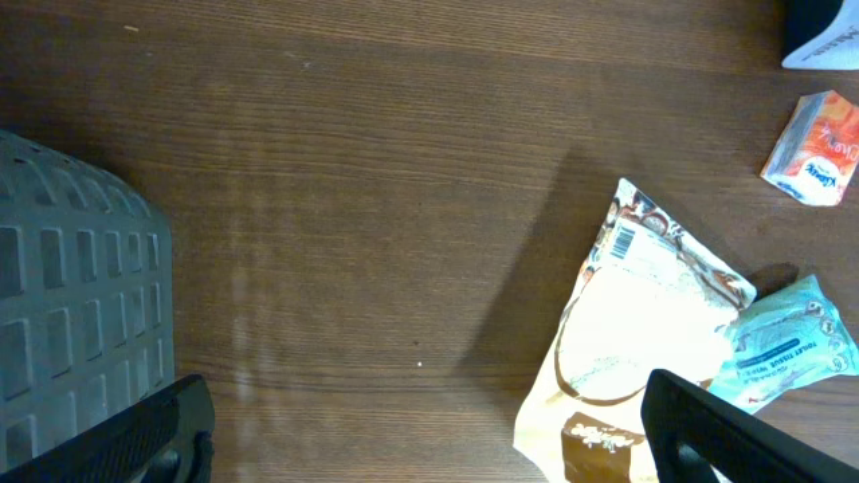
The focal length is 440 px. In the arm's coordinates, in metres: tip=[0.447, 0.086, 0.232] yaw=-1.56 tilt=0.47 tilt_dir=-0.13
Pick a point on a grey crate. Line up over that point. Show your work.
Grey crate: at (85, 235)
Spot straight below the gripper: (408, 287)
Offset right in the image ≈ -0.163 m
Offset up in the image ≈ 0.036 m
Image right, in the arm's axes = (cos(yaw), sin(yaw)) = (cos(-1.56), sin(-1.56)) = (0.011, -1.000)
Image up, in the arm's axes = (-sin(yaw), cos(yaw)) = (1.000, 0.011)
Move = offset right · image right + offset up · image up = -0.163 · (0.011, -1.000) + 0.036 · (1.000, 0.011) = (0.034, 0.163) m
Goal = tip + move = (0.447, 0.086) + (0.034, 0.163) = (0.481, 0.249) m
Length of the move = √(0.034² + 0.163²) = 0.167 m
Already lined up (within 0.02 m)? 0.167 ≥ 0.02, so no
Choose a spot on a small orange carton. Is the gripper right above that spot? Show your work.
Small orange carton: at (810, 167)
Spot straight below the gripper: (408, 287)
Offset right in the image ≈ 0.305 m
Offset up in the image ≈ 0.096 m
Image right, in the arm's axes = (cos(yaw), sin(yaw)) = (cos(-1.56), sin(-1.56)) = (0.011, -1.000)
Image up, in the arm's axes = (-sin(yaw), cos(yaw)) = (1.000, 0.011)
Move = offset right · image right + offset up · image up = 0.305 · (0.011, -1.000) + 0.096 · (1.000, 0.011) = (0.099, -0.304) m
Goal = tip + move = (0.447, 0.086) + (0.099, -0.304) = (0.546, -0.218) m
Length of the move = √(0.099² + (-0.304)²) = 0.320 m
Lined up (within 0.02 m)? 0.320 ≥ 0.02, so no
